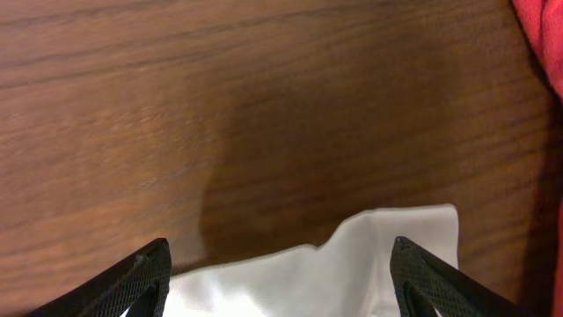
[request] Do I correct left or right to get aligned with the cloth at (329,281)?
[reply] Easy: right.
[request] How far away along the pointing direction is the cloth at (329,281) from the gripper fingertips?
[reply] About 8 mm, forward only.
